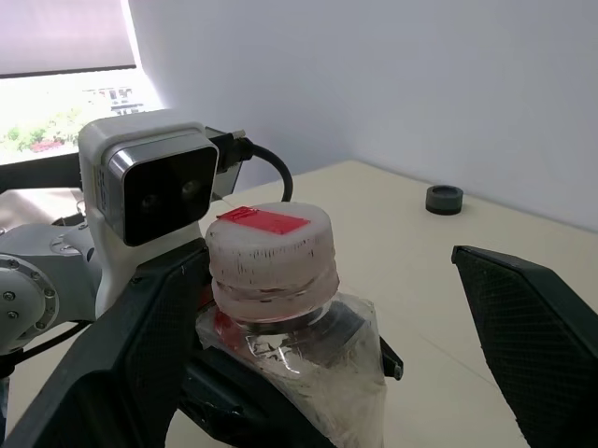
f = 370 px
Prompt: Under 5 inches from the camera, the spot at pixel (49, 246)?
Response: nope

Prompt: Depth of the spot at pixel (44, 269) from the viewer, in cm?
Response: I'd estimate 19.2 centimetres.

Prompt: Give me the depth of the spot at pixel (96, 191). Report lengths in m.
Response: I'd estimate 0.130 metres.

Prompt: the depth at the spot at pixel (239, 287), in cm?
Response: Somewhere near 10.3 centimetres.

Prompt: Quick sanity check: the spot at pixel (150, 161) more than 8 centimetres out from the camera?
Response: yep

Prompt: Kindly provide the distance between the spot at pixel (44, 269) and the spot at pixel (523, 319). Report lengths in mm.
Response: Just about 214 millimetres.

